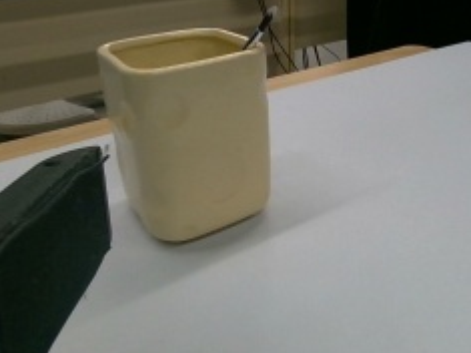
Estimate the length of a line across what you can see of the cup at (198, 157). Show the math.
Physical span ≈ 13.2 cm
Edge pixels: (177, 31), (211, 233)
Apparent span = √((211 - 177)² + (233 - 31)²) = 205 px
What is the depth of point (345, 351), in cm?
19.1
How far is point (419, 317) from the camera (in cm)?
20.7
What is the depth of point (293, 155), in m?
0.362
